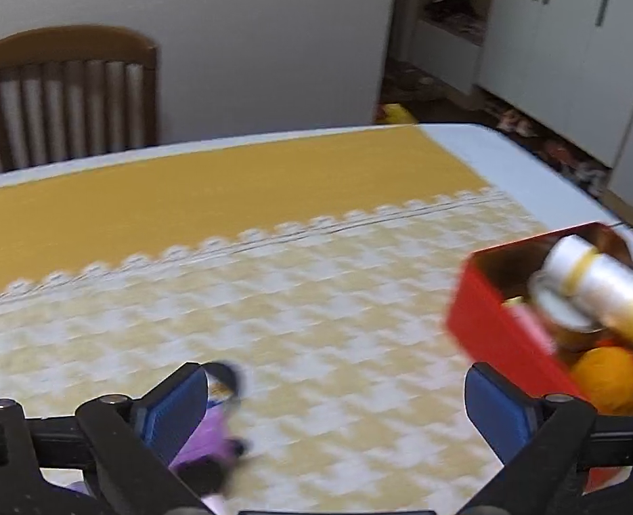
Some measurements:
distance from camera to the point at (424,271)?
43.6 cm.
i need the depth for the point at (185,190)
49.8 cm.
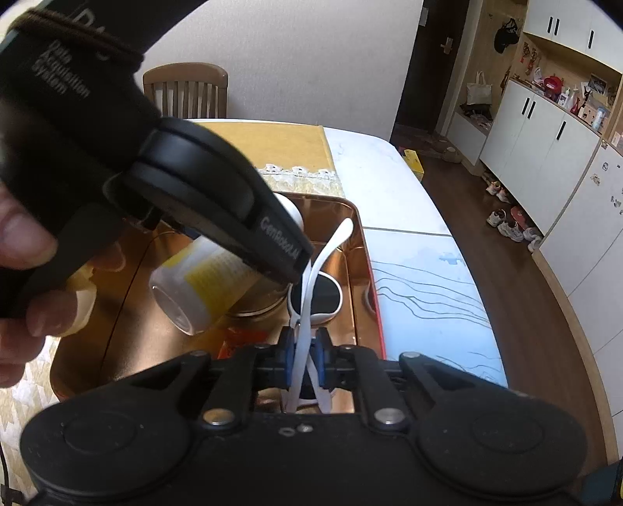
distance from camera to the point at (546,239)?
137.6 cm.
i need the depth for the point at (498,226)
162.1 cm.
